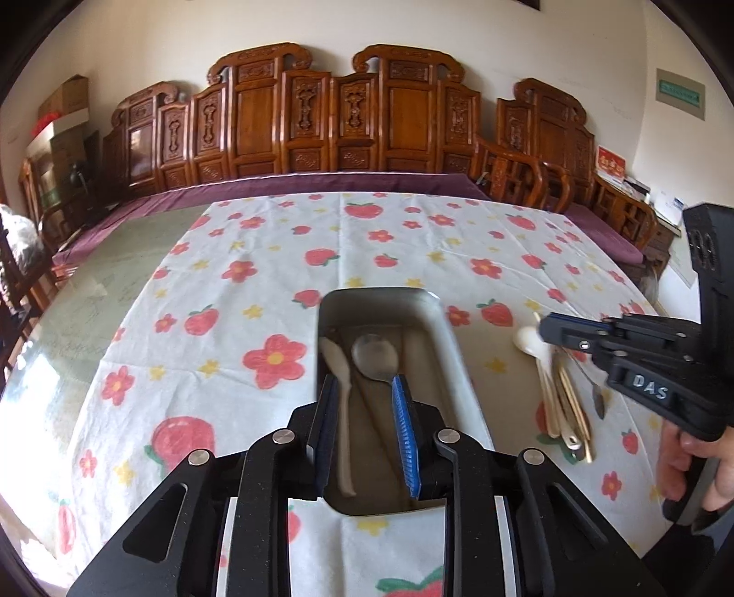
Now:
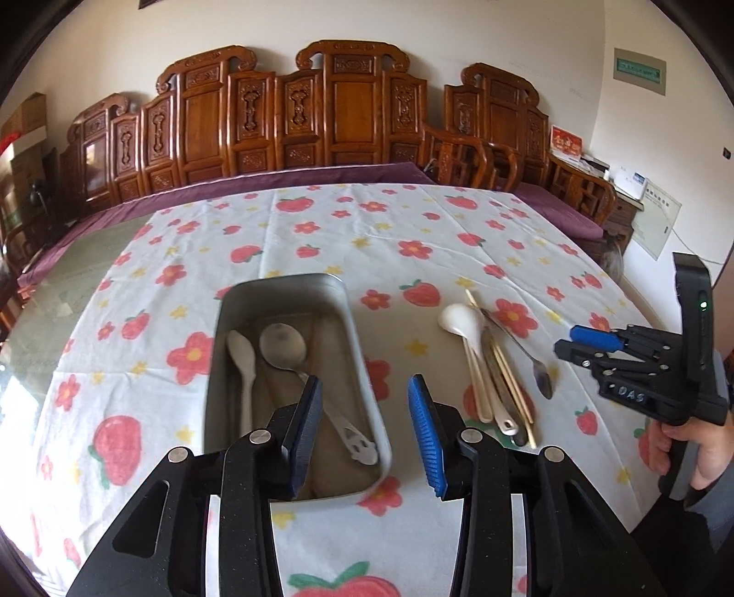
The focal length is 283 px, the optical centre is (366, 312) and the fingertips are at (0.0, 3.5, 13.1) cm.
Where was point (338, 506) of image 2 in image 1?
[428, 514]
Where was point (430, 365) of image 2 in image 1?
[508, 383]
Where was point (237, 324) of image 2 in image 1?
[325, 330]
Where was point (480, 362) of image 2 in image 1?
[550, 382]
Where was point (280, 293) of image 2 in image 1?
[372, 304]
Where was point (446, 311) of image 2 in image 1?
[520, 332]
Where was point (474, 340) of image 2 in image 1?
[546, 362]
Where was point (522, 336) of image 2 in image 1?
[581, 359]
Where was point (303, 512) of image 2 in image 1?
[395, 520]
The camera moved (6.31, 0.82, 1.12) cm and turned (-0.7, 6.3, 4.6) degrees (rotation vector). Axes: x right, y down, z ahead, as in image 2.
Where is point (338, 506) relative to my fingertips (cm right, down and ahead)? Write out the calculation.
Same point in image 1: (428, 514)
Lens distortion: too large to triangulate
Depth by eye ≈ 16.5 cm
Right of the camera ≈ -2.0 cm
Down from the camera ≈ 13.7 cm
Offset = (right, down, depth) - fingertips = (-2.0, 13.7, 16.5) - (0.0, 3.5, 13.1) = (-2.0, 10.2, 3.4) cm
Would the fingertips close on that exact spot? no
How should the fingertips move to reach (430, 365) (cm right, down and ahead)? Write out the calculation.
Same point in image 1: (508, 383)
Lens distortion: too large to triangulate
Depth by eye ≈ 27.2 cm
Right of the camera ≈ 6.4 cm
Down from the camera ≈ 5.2 cm
Offset = (right, down, depth) - fingertips = (6.4, 5.2, 27.2) - (0.0, 3.5, 13.1) = (6.4, 1.7, 14.1) cm
Would the fingertips close on that exact spot? no
